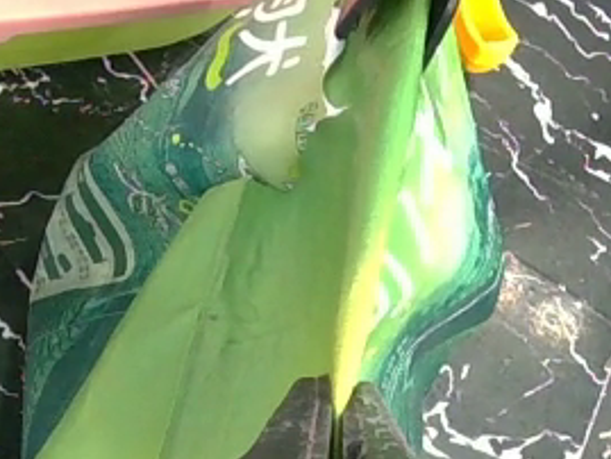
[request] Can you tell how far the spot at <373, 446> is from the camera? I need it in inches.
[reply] 4.3
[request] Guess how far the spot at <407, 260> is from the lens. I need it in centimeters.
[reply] 18.4
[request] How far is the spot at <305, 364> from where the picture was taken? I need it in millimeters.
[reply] 149
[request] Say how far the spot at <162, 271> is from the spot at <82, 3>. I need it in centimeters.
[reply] 10.6
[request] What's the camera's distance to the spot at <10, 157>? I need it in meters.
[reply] 0.335
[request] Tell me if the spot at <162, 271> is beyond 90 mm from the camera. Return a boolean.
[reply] true
